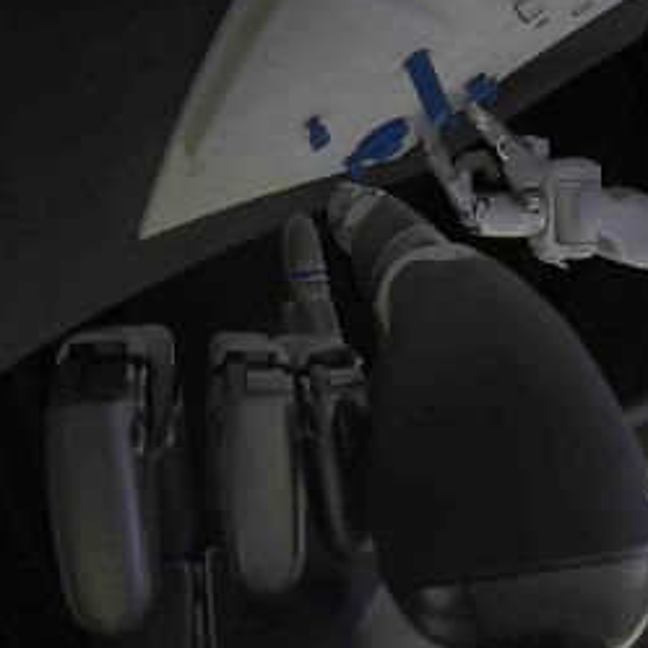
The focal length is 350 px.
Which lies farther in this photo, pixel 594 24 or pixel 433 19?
pixel 594 24

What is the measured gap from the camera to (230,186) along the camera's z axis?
262 mm

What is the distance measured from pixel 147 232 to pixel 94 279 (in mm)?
71

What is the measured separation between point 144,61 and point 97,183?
7.3 centimetres

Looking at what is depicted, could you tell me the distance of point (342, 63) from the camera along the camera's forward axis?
0.157 metres

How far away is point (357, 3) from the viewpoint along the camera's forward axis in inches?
4.64

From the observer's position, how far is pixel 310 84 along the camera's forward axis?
162 mm

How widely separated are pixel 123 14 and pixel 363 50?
0.367 ft

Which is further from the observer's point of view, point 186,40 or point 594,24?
point 594,24

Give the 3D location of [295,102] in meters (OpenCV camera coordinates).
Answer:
(-0.018, -0.093, 0.173)

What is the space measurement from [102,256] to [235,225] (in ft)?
0.534

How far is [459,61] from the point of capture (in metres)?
0.241

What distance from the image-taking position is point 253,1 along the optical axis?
103 millimetres

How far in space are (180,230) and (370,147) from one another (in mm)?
189

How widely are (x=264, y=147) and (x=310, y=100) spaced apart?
0.124 ft

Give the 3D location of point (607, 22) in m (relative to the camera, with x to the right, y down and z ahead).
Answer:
(0.340, -0.304, 0.274)

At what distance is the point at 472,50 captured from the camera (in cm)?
23.2

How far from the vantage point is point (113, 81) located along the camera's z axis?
0.363 feet

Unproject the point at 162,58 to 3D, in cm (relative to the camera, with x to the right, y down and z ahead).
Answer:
(-6.6, -8.0, 11.5)

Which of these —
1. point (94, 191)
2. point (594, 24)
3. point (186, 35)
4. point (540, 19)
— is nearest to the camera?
point (186, 35)

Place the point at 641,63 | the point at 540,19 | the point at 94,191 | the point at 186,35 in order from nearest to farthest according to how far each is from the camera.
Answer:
the point at 186,35 → the point at 94,191 → the point at 540,19 → the point at 641,63

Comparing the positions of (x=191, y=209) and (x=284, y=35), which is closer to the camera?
(x=284, y=35)

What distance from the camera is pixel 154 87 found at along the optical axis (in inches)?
5.01
